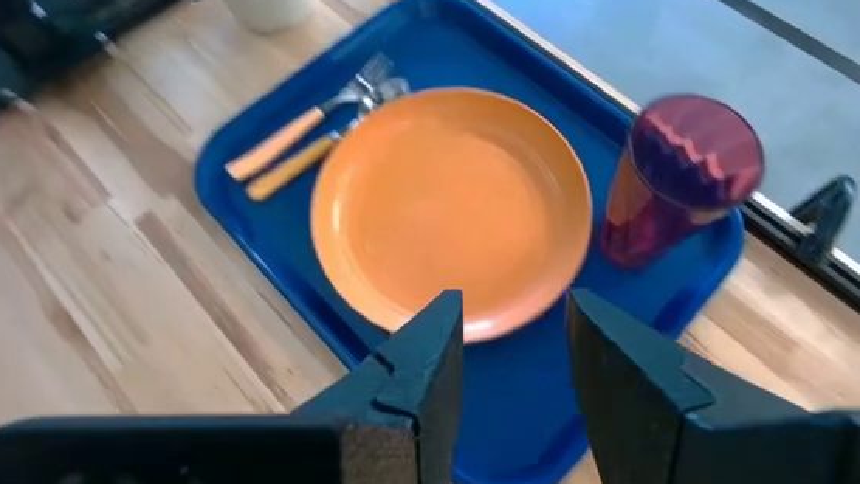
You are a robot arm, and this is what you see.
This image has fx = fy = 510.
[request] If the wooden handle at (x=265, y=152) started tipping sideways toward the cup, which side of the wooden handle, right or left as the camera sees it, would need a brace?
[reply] right
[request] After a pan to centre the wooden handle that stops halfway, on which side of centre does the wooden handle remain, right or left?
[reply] left
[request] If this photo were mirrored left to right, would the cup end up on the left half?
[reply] yes
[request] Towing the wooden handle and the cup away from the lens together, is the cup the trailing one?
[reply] yes
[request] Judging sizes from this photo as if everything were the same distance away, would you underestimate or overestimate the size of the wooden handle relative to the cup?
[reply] underestimate
